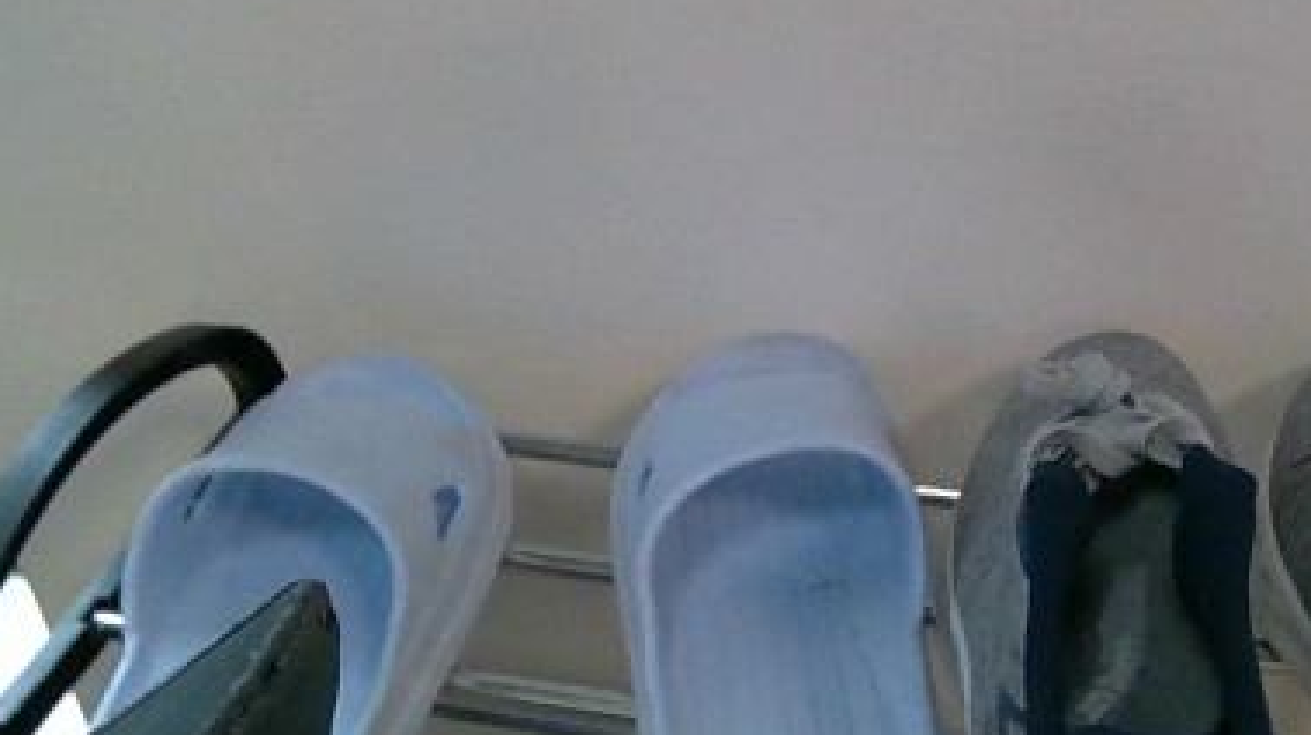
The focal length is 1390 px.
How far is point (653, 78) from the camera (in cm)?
50.0
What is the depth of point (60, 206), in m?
0.576
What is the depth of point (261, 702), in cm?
8.5
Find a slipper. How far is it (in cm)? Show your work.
Location: (771, 563)
Endpoints: (633, 673), (922, 634)
Apparent size = √((922 - 633)² + (673 - 634)²) = 292 px
Actual size ≈ 8.8 cm
Depth = focal length · actual size / apparent size = 1390 · 8.8 / 292 = 41.9 cm
